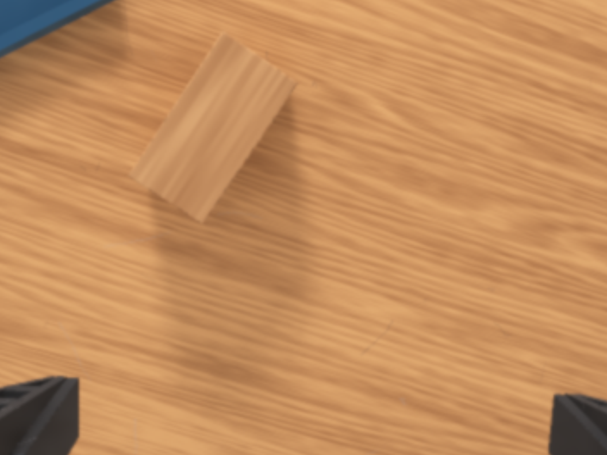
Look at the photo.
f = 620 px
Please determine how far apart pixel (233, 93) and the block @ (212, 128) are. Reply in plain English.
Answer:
roughly 17 millimetres
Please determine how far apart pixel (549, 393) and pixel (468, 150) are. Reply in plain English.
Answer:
roughly 145 millimetres
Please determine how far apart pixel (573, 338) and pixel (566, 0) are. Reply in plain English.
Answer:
roughly 180 millimetres
